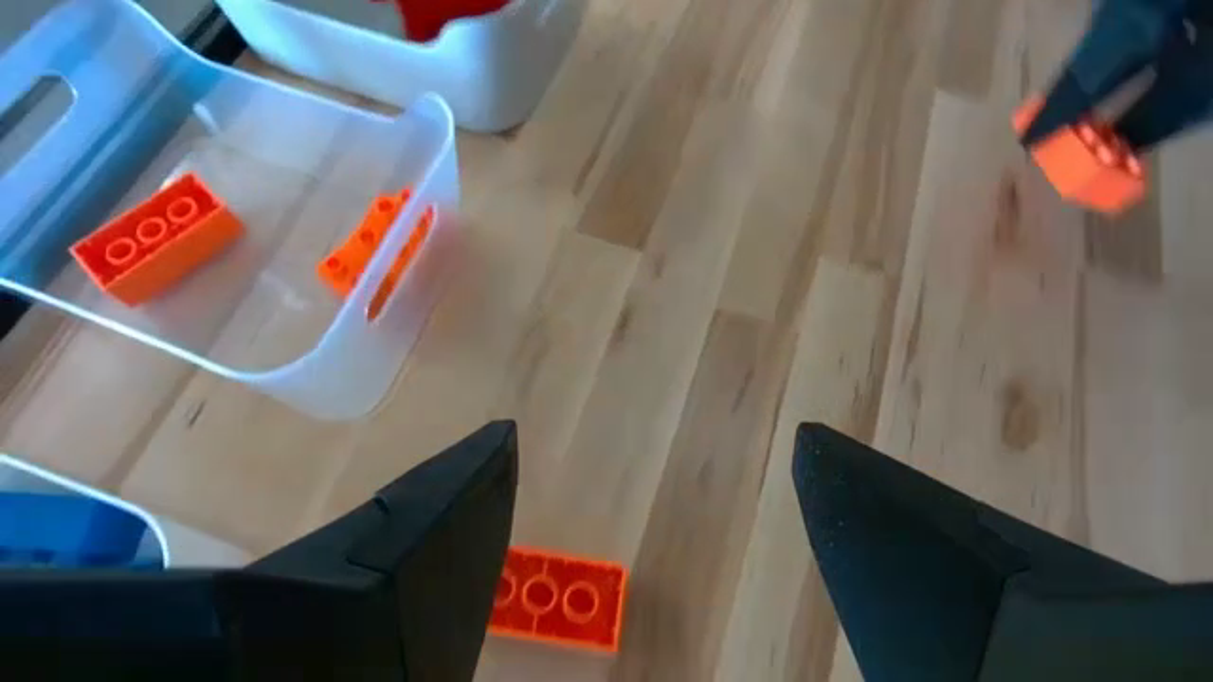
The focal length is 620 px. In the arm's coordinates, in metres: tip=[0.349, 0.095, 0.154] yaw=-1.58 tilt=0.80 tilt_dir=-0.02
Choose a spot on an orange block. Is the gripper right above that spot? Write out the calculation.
Orange block: at (558, 605)
Spot straight below the gripper: (632, 564)
Error right in the image: about -0.029 m
Error up in the image: about -0.017 m
Image right, in the arm's axes = (cos(yaw), sin(yaw)) = (cos(-1.58), sin(-1.58)) = (-0.009, -1.000)
Image up, in the arm's axes = (-sin(yaw), cos(yaw)) = (1.000, -0.009)
Move = error right * image right + error up * image up = -0.029 * (-0.009, -1.000) + (-0.017) * (1.000, -0.009) = (-0.017, 0.029) m
Goal = tip + move = (0.349, 0.095) + (-0.017, 0.029) = (0.332, 0.124) m
Distance to move = sqrt((-0.017)^2 + 0.029^2) = 0.034 m
Lined up (within 0.02 m)? 0.034 >= 0.02, so no
